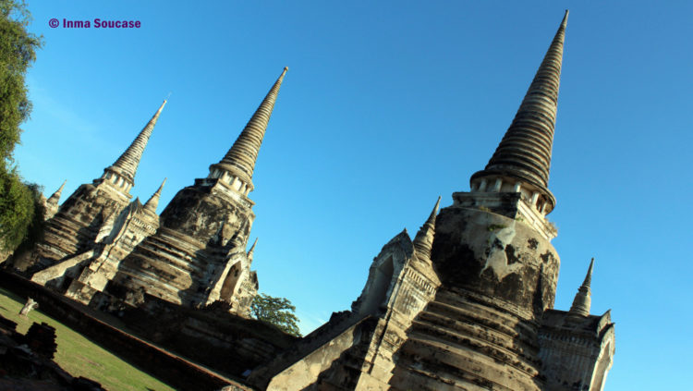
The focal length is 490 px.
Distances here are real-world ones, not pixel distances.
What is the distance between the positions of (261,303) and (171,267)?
22.4 metres

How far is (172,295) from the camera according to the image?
2361cm

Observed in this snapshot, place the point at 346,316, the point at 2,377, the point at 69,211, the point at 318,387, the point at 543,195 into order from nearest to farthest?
1. the point at 2,377
2. the point at 318,387
3. the point at 346,316
4. the point at 543,195
5. the point at 69,211

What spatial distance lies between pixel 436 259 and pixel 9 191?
627 inches

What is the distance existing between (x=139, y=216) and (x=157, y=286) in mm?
4142

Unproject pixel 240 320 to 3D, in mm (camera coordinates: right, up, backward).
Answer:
(-3888, -4584, -17953)

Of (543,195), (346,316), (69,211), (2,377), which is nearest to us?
(2,377)

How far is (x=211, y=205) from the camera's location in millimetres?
27156

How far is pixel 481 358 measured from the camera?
14719 mm

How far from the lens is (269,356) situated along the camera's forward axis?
16.0 meters

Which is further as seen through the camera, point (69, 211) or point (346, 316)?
point (69, 211)

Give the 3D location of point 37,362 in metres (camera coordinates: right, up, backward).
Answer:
(-4.47, -2.42, -7.07)

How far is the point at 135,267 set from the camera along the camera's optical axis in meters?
24.3

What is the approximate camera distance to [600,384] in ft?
52.0

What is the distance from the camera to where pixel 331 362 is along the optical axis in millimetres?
14047

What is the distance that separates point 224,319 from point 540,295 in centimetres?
1163

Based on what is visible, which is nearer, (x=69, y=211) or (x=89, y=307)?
(x=89, y=307)

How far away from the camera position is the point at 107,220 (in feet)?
97.7

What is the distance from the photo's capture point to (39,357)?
290 inches

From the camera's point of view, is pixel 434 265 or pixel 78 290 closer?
pixel 434 265

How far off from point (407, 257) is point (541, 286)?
5.62 metres

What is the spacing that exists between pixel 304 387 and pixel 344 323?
2.88 metres

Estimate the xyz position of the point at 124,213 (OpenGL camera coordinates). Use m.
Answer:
(-11.88, -0.94, -26.12)
